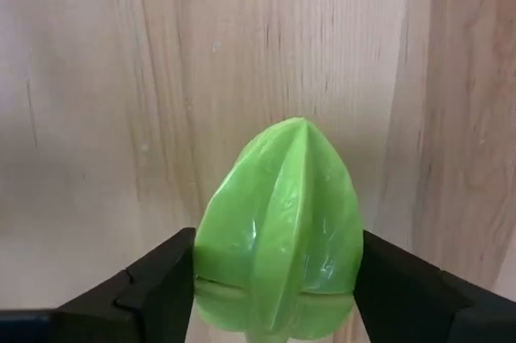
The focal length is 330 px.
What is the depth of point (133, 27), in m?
0.101
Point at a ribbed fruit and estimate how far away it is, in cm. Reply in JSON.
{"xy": [279, 236], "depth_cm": 8.2}
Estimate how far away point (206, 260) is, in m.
0.091
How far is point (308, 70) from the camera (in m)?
0.108
